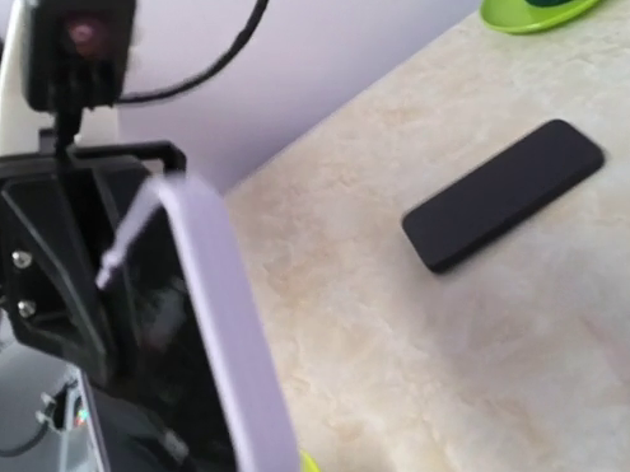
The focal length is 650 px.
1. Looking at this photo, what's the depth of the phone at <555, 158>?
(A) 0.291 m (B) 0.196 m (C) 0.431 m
(C)
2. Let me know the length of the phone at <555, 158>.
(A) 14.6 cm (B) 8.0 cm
(A)
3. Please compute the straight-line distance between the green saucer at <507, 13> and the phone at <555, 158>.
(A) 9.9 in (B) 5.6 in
(A)
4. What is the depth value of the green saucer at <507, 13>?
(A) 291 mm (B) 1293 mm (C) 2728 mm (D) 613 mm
(D)
